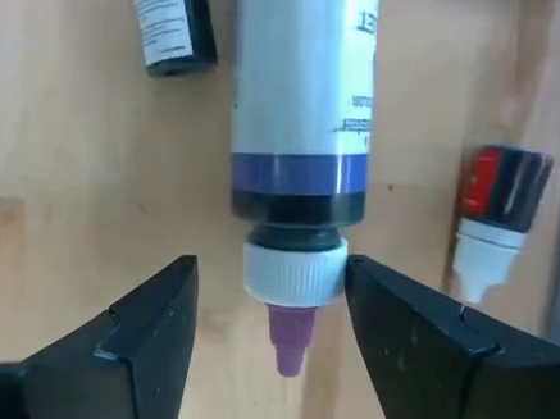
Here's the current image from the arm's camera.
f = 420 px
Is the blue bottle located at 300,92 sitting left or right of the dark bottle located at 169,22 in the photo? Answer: right
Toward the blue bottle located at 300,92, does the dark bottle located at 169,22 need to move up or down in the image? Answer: down
